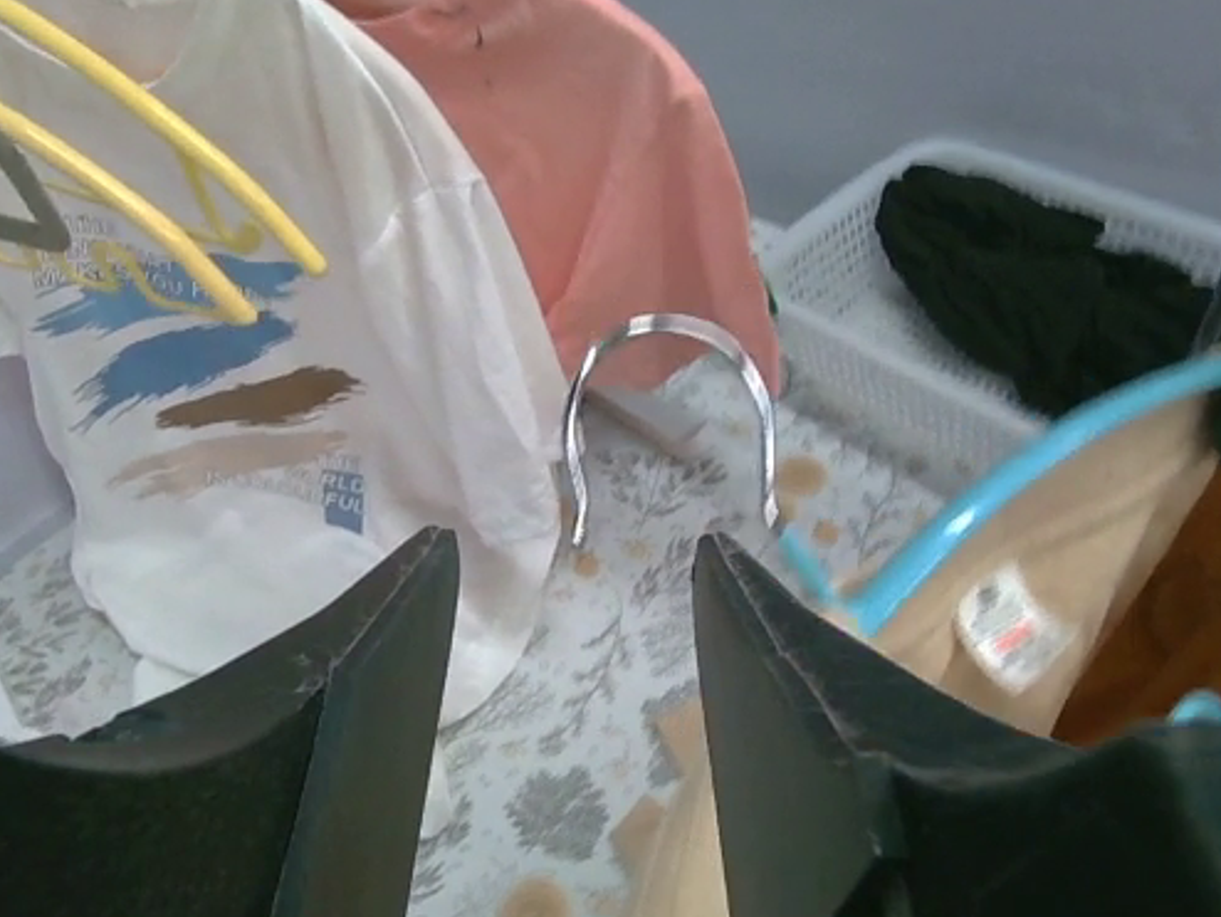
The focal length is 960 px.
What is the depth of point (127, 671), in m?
0.700
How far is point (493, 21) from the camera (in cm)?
50.9
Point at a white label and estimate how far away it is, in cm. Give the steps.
Position in the image: (1012, 636)
Opposite edges: (976, 589), (1044, 670)
Size in pixels = √((1044 − 976)² + (670 − 589)²) = 106 px
True size ≈ 2.7 cm
Distance = focal length × true size ÷ size in pixels = 960 × 2.7 ÷ 106 = 24.5 cm
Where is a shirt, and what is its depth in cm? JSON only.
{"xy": [589, 124], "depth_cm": 52.9}
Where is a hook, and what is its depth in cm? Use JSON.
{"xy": [656, 322], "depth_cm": 62.2}
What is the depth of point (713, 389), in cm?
80.1
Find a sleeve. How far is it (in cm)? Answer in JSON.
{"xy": [666, 248], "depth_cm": 57.8}
